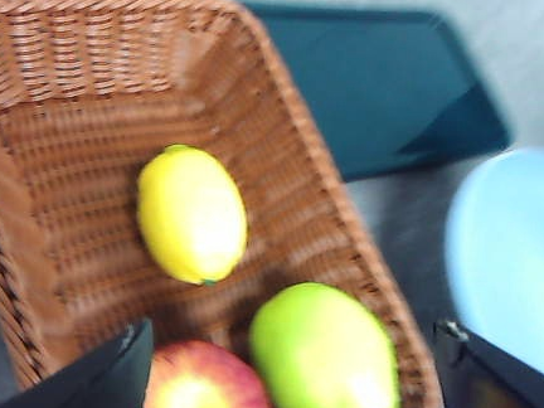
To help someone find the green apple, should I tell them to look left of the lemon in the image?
no
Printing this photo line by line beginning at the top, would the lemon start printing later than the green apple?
no
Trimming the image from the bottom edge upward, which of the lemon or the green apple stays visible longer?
the lemon
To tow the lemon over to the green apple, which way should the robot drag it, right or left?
right
